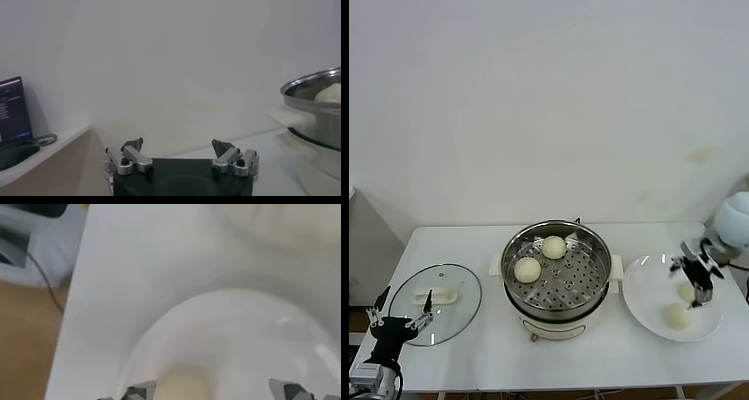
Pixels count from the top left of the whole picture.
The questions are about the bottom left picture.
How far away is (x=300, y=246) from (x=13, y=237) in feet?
2.904

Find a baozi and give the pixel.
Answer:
(186,388)

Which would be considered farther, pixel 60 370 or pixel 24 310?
pixel 24 310

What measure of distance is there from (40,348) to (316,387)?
102.8 cm

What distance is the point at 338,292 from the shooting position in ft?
1.247

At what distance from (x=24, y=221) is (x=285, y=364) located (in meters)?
0.890

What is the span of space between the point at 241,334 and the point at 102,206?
0.827 ft

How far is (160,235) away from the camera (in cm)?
39.6

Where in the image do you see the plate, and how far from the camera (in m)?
(268, 330), 0.374 m

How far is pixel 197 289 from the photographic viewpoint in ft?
1.276

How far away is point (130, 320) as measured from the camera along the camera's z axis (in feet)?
1.276

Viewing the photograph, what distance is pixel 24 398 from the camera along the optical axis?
3.676ft

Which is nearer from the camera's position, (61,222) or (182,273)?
(182,273)

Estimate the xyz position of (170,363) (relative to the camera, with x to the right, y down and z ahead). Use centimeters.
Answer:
(0.1, 8.0, 37.9)

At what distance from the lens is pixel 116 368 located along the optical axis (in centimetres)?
38.5

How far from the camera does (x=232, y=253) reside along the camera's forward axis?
1.280 ft

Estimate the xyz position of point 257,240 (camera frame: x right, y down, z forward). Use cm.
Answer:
(12.0, -8.3, 39.0)

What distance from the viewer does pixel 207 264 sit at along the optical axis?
390 mm

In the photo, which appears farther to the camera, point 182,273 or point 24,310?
point 24,310
